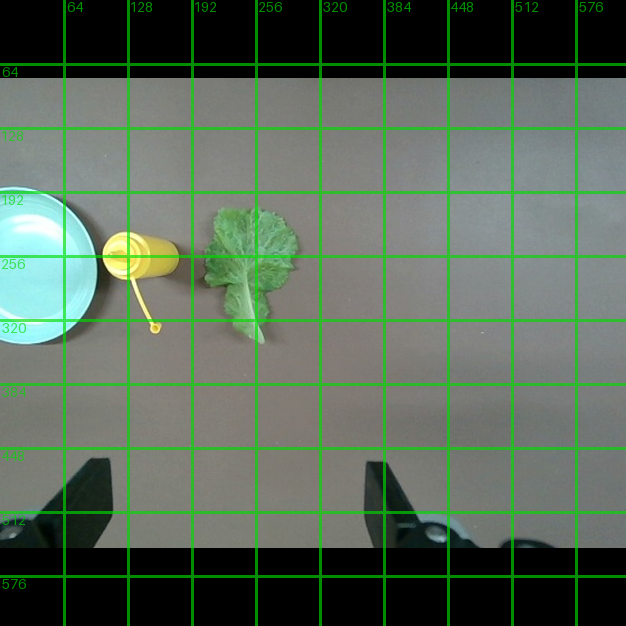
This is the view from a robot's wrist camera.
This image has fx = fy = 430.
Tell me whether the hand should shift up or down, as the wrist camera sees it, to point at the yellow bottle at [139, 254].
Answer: Needs to go up.
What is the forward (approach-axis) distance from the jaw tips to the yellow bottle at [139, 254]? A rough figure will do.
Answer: Still 11 inches.
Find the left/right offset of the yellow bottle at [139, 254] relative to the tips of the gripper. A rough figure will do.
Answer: That's 4 inches left.
